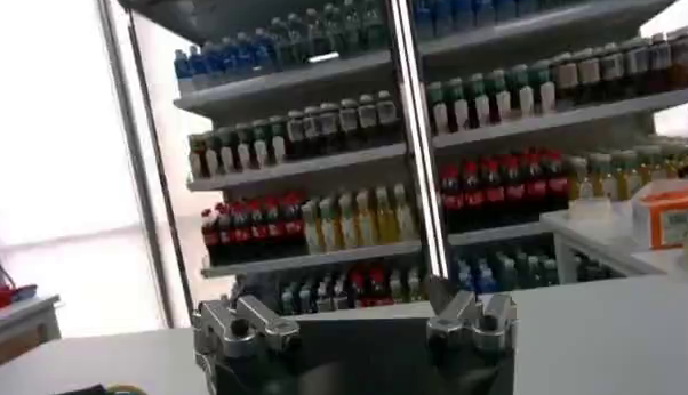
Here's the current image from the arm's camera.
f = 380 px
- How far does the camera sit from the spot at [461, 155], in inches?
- Close to 63.0 inches.
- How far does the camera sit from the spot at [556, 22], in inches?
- Close to 50.7 inches.
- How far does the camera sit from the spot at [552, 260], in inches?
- Close to 51.9 inches.
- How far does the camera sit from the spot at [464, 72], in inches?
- Close to 62.2 inches.
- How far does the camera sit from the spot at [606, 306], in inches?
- Close to 20.9 inches.
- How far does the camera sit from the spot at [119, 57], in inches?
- Close to 86.3 inches.
